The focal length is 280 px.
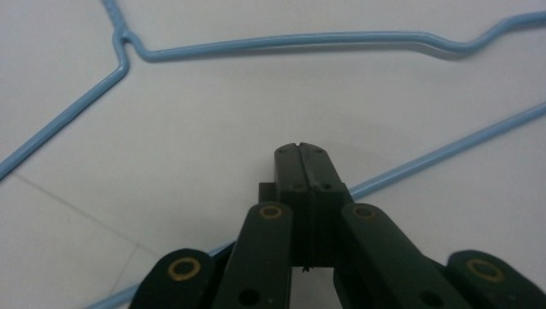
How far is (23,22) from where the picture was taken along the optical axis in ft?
0.48

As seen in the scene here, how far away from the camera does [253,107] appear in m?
0.12

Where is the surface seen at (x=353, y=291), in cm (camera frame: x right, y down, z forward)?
(1.9, 3.2, 6.5)

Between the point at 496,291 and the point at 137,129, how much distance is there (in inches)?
5.11

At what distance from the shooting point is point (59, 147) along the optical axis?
0.12 metres

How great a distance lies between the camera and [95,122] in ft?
0.42

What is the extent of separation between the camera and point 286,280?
0.05 m

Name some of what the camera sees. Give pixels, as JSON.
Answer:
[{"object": "hanger", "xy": [290, 43]}]

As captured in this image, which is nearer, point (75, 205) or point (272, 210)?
point (272, 210)

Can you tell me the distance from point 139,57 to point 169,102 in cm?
3.0

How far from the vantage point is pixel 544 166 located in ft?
0.34

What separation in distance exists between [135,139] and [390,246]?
4.31 inches

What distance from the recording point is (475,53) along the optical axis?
120 mm

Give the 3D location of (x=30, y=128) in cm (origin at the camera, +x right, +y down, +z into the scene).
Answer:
(-11.3, -1.2, 12.9)

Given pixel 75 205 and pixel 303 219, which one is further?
pixel 75 205

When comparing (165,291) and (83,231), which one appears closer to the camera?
(165,291)

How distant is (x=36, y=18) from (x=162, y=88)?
87 millimetres

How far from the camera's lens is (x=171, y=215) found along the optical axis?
0.11 m
